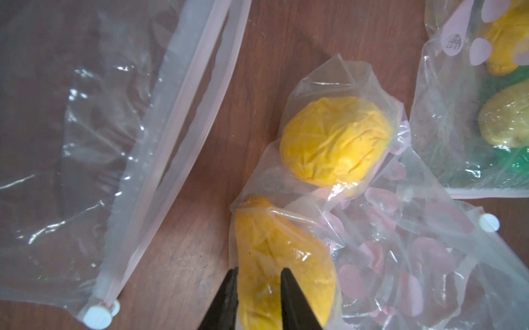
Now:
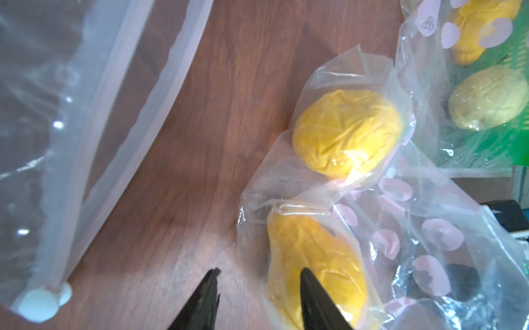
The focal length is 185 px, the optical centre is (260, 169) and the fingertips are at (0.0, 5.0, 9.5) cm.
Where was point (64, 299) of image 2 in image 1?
[115, 312]
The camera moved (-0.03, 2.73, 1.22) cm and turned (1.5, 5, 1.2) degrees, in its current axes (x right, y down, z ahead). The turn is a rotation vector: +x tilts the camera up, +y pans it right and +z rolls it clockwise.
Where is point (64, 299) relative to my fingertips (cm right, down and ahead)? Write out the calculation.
Match in image 1: (115, 312)
Lens distortion: small, but non-square pixels can throw off triangulation
Depth: about 9.2 cm
Right of the camera: about -9.8 cm
Down from the camera: about 6.0 cm
From the fingertips = (right, down, depth) - fingertips = (-9.8, 6.0, 9.2) - (0.0, 5.0, 9.5) = (-9.8, 1.0, -0.3) cm
If I closed now, would that point be between the fingertips? no
